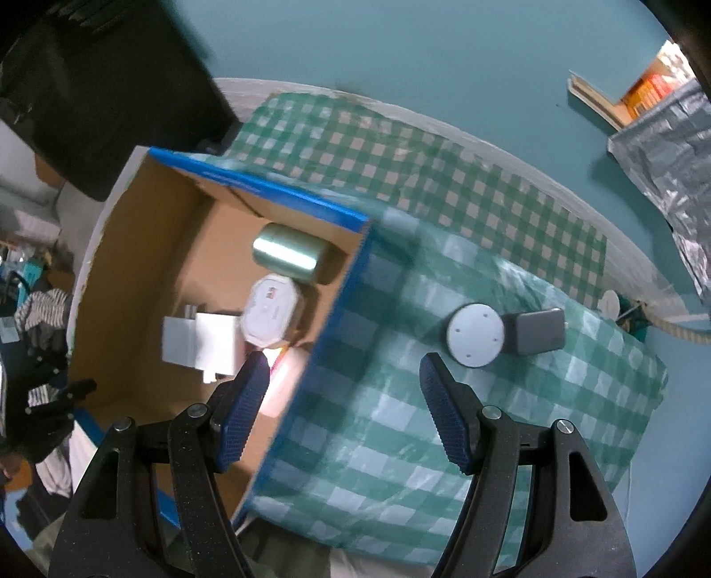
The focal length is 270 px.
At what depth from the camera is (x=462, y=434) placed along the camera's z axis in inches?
2.66

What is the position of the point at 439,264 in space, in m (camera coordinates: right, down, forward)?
(0.095, -0.023, 0.262)

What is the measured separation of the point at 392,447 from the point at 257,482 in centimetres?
13.9

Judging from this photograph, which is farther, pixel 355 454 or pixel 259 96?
pixel 259 96

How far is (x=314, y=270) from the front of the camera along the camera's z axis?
0.760 feet

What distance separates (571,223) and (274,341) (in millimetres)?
810

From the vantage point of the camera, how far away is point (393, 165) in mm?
638

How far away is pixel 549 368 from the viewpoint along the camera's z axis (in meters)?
0.236

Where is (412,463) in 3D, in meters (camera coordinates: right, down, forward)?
(0.071, 0.184, 0.239)

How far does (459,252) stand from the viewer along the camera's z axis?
0.860 feet

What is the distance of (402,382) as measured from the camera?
0.828 ft

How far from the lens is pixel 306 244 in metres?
0.236

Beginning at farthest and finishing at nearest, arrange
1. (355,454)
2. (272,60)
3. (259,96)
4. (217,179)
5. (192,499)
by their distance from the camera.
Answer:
(259,96) → (272,60) → (355,454) → (217,179) → (192,499)

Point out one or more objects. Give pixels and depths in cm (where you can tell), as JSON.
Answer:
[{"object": "green-white checked cloth", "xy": [393, 415], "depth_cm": 24.9}, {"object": "round grey disc", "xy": [475, 335], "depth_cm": 22.5}, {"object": "silver foil bag", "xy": [667, 169]}, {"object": "dark grey square block", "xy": [539, 331], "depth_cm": 21.0}, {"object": "carton", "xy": [601, 102]}]

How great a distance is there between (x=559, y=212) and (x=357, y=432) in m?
0.757

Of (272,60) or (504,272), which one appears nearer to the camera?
(504,272)

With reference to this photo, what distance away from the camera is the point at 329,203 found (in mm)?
163

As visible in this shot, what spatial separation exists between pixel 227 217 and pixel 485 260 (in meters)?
0.289
